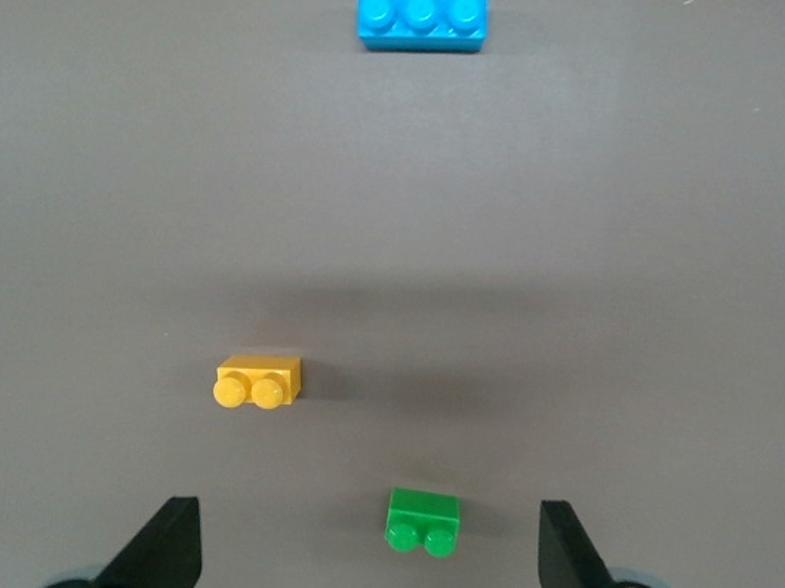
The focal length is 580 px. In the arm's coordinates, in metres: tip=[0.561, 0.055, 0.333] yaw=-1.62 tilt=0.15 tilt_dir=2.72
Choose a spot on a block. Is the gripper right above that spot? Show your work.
Block: pixel (419, 21)
Where the gripper would land: (417, 278)
Gap right in the image ~ 0.007 m
Gap up in the image ~ 0.196 m
Image right, in the arm's axes = (cos(yaw), sin(yaw)) = (cos(-1.62), sin(-1.62)) = (-0.049, -0.999)
Image up, in the arm's axes = (-sin(yaw), cos(yaw)) = (0.999, -0.049)
Move = gap right * image right + gap up * image up = 0.007 * (-0.049, -0.999) + 0.196 * (0.999, -0.049) = (0.195, -0.017) m
Goal = tip + move = (0.561, 0.055) + (0.195, -0.017) = (0.756, 0.038) m
Length of the move = sqrt(0.195**2 + (-0.017)**2) = 0.196 m
Lined up (within 0.02 m)? 0.196 >= 0.02, so no
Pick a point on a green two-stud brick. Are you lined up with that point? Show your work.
Green two-stud brick: pixel (422, 517)
Where the gripper would land: (417, 278)
Gap right in the image ~ 0.002 m
Gap up in the image ~ -0.204 m
Image right, in the arm's axes = (cos(yaw), sin(yaw)) = (cos(-1.62), sin(-1.62)) = (-0.049, -0.999)
Image up, in the arm's axes = (-sin(yaw), cos(yaw)) = (0.999, -0.049)
Move = gap right * image right + gap up * image up = 0.002 * (-0.049, -0.999) + (-0.204) * (0.999, -0.049) = (-0.204, 0.008) m
Goal = tip + move = (0.561, 0.055) + (-0.204, 0.008) = (0.357, 0.063) m
Length of the move = sqrt((-0.204)**2 + 0.008**2) = 0.204 m
Lined up (within 0.02 m)? 0.204 >= 0.02, so no
